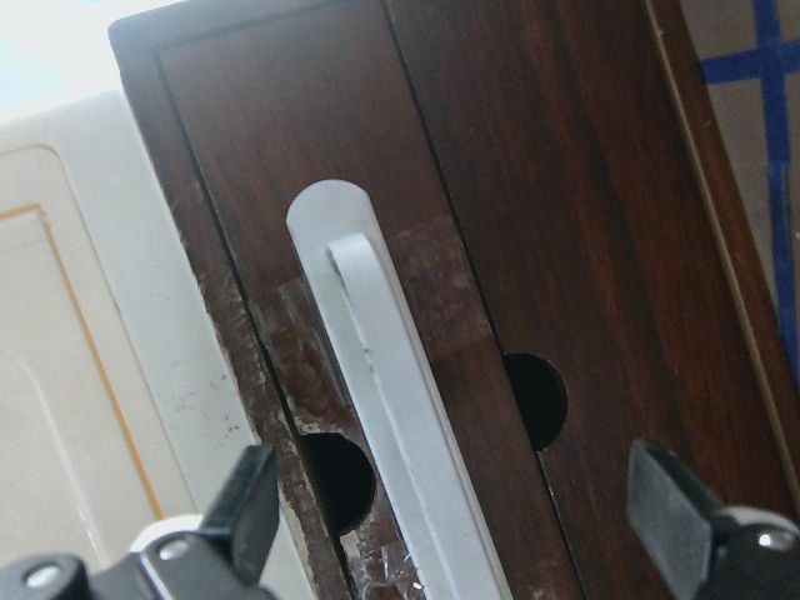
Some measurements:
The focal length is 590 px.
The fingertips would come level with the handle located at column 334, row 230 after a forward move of 1.9 inches.
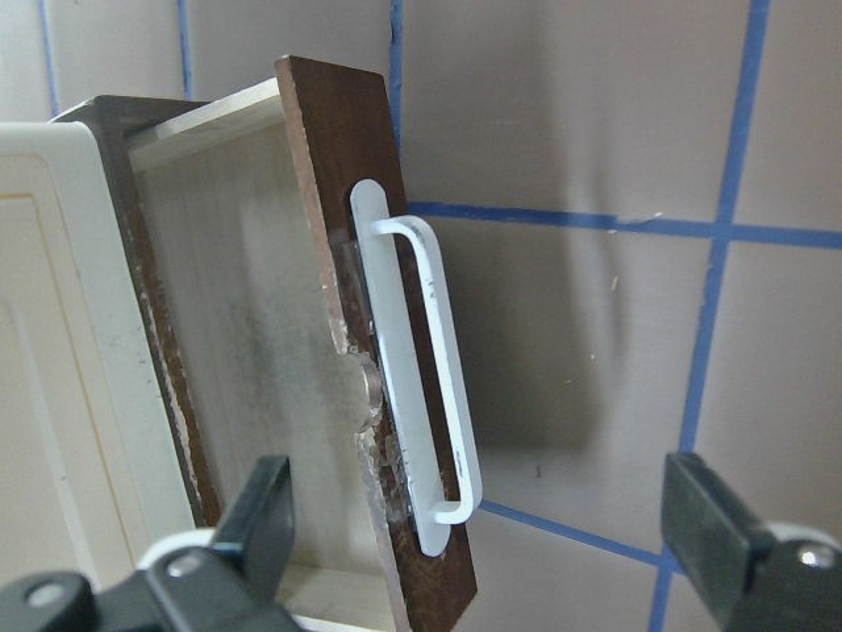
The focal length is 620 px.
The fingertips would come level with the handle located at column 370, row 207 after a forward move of 6.5 inches.
